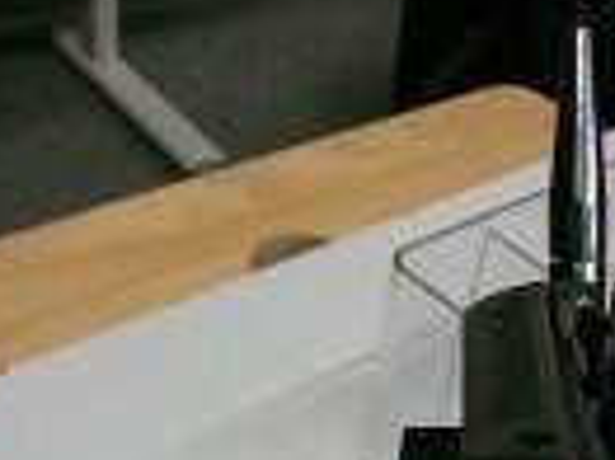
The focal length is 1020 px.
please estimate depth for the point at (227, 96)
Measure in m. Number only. 1.843
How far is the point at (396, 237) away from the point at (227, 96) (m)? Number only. 1.398
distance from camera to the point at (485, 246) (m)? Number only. 0.303
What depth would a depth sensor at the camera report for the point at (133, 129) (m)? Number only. 1.732
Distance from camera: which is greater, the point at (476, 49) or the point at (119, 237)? point at (476, 49)
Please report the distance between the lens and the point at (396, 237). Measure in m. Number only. 0.474
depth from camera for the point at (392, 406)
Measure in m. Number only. 0.308
